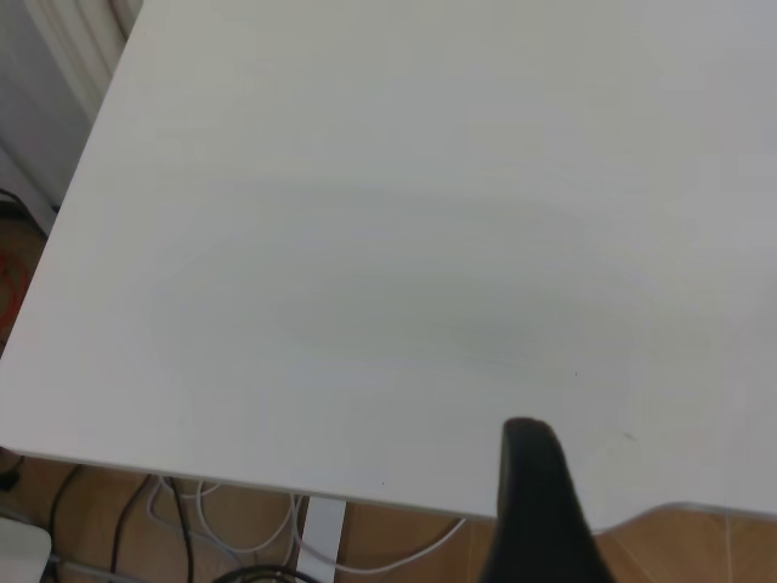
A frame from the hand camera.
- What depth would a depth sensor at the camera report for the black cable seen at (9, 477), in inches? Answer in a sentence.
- Seen from the camera, the black cable seen at (9, 477) lies at a depth of 63.4 inches.
